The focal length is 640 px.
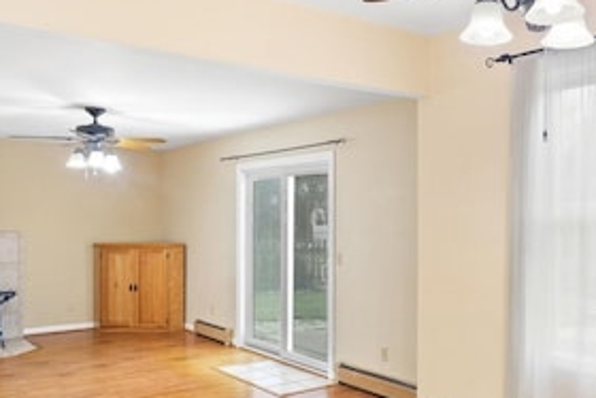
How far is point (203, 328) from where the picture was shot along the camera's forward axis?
7.96m

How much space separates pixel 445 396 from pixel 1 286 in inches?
240

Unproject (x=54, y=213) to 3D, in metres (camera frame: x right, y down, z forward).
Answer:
(-2.99, 0.20, 8.53)

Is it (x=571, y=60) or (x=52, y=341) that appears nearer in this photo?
(x=571, y=60)

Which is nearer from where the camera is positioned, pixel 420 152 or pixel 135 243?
pixel 420 152

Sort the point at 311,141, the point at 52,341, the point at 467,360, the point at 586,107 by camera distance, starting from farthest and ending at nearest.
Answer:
the point at 52,341
the point at 311,141
the point at 467,360
the point at 586,107

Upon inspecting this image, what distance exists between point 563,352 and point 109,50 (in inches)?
113

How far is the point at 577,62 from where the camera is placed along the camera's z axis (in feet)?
10.2

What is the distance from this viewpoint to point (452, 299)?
3932 millimetres

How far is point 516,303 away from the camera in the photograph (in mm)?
3375

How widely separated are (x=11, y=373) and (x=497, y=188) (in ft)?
16.2

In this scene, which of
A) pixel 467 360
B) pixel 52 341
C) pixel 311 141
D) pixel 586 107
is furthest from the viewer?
pixel 52 341

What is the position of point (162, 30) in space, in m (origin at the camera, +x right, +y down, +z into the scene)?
(-0.62, -0.80, 3.19)

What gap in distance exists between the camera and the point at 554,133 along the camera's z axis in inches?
126

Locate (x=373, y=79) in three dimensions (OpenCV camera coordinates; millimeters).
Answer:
(476, -721, 3850)

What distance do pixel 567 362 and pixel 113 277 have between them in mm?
6539

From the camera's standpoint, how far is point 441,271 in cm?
402

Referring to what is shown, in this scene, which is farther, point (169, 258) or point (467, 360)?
point (169, 258)

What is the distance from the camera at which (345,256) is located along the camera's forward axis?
18.7ft

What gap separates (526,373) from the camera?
10.9ft

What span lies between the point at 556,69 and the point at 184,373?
4400 mm

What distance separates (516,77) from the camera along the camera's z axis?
134 inches

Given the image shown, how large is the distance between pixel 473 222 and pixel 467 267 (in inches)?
11.2
